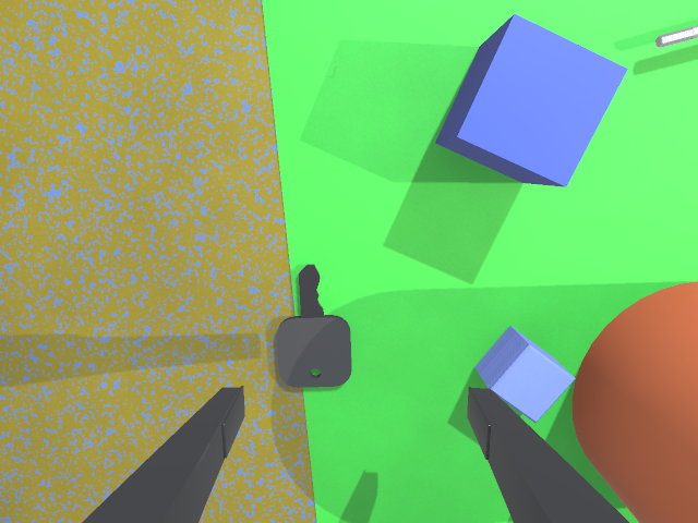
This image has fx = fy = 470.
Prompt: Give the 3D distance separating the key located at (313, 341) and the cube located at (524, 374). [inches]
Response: 2.9

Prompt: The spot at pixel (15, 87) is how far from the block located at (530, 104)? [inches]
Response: 6.5

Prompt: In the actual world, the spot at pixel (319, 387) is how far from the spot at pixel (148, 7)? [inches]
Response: 5.7

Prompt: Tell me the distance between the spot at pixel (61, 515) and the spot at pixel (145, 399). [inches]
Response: 2.5

